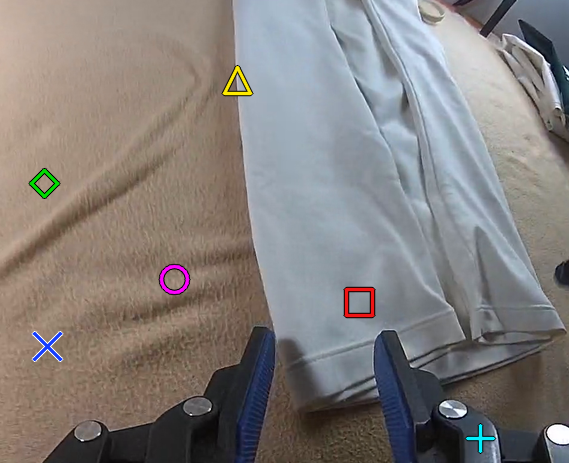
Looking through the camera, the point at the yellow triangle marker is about 190 millimeters away.
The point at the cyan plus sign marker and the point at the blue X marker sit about 134 millimeters from each other.
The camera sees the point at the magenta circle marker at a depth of 137 millimeters.
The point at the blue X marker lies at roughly 108 millimeters from the camera.
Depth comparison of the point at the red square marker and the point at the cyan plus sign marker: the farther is the point at the red square marker.
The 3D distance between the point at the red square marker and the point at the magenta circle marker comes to 75 millimeters.
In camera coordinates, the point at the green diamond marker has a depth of 133 millimeters.
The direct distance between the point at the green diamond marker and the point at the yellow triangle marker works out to 113 millimeters.
